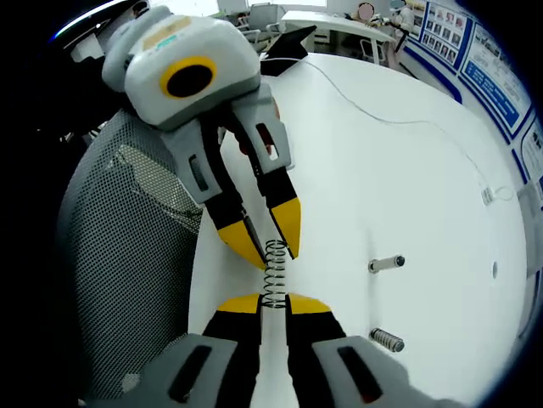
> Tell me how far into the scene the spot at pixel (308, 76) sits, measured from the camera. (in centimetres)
Relative to the camera, the spot at pixel (308, 76) sits at a depth of 35 centimetres.
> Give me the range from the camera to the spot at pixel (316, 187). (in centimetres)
The spot at pixel (316, 187) lies at roughly 23 centimetres from the camera.
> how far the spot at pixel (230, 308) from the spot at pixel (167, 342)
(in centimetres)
The actual distance between the spot at pixel (230, 308) and the spot at pixel (167, 342) is close to 21 centimetres.
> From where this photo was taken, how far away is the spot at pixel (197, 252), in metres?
The depth of the spot at pixel (197, 252) is 0.21 metres.
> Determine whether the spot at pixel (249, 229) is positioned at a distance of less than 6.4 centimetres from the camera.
Nope.
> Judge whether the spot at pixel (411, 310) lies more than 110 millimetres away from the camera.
Yep.
